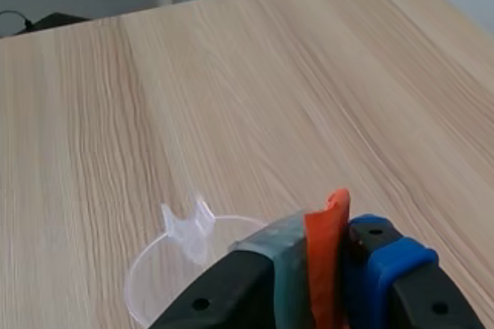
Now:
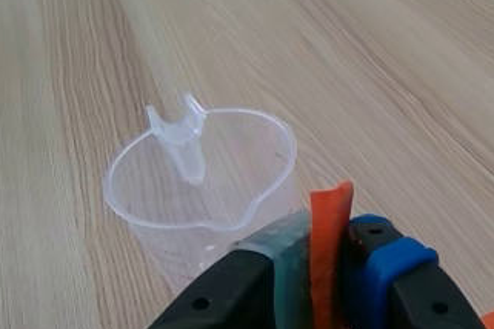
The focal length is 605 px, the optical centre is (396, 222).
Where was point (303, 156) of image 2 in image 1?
hidden
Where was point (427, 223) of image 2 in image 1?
hidden
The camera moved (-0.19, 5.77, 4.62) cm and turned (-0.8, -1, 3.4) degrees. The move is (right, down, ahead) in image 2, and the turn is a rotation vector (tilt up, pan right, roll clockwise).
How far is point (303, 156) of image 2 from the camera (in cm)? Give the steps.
In image 1: hidden, so can't triangulate
Estimated depth ≈ 42.9 cm
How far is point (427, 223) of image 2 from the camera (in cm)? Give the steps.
In image 1: hidden, so can't triangulate
Estimated depth ≈ 37.3 cm
